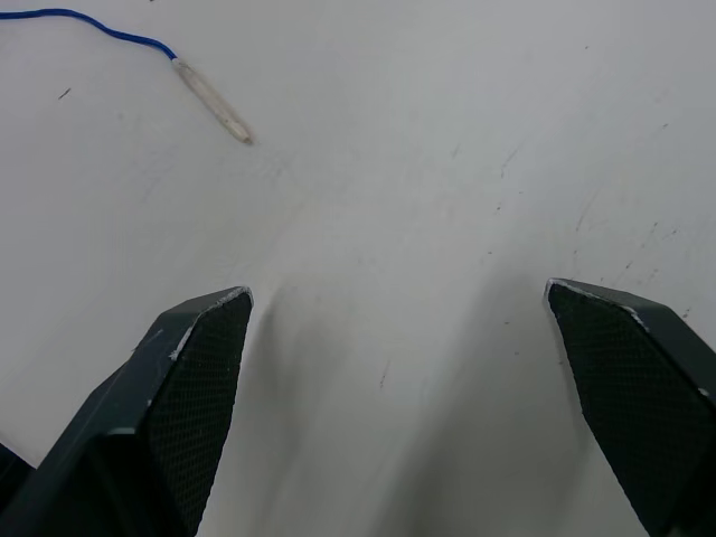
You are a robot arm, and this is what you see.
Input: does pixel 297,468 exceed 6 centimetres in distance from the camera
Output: Yes.
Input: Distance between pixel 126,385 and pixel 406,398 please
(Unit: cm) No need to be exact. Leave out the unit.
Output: 6
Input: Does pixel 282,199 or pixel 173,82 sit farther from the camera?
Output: pixel 173,82
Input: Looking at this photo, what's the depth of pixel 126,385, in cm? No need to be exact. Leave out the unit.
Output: 6
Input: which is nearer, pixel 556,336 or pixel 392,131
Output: pixel 556,336
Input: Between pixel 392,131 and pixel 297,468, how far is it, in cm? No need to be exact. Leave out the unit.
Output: 9
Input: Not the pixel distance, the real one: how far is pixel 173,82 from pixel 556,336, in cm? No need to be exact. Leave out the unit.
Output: 14
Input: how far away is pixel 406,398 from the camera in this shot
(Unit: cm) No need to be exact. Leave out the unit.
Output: 10
